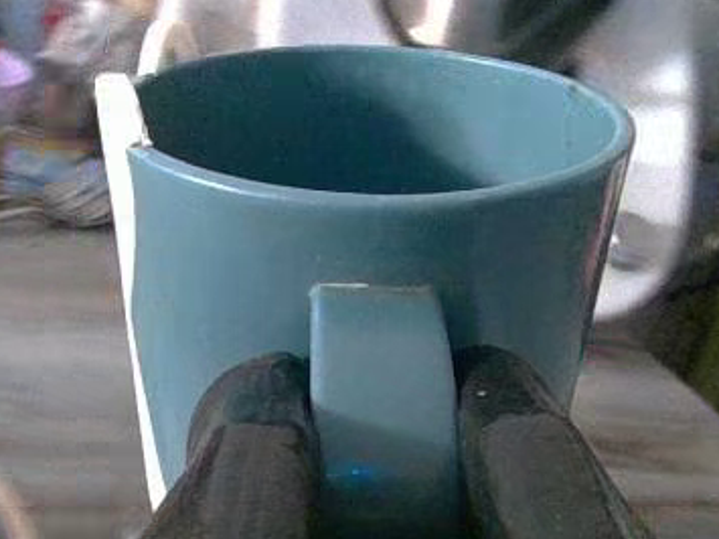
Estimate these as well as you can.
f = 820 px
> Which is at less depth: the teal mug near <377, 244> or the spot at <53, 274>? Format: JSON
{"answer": "teal mug near <377, 244>"}
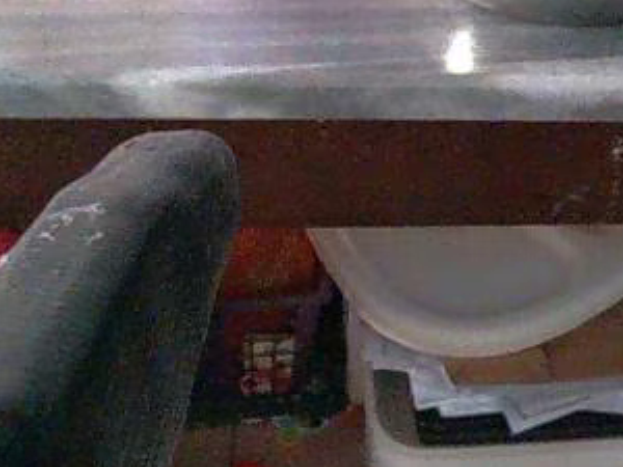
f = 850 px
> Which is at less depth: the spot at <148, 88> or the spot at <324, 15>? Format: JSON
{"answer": "spot at <148, 88>"}
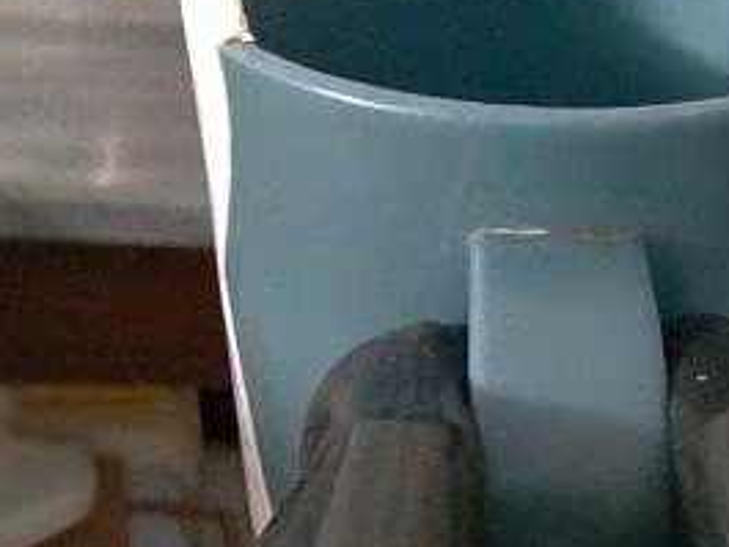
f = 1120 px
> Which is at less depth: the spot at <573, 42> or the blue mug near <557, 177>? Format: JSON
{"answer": "blue mug near <557, 177>"}
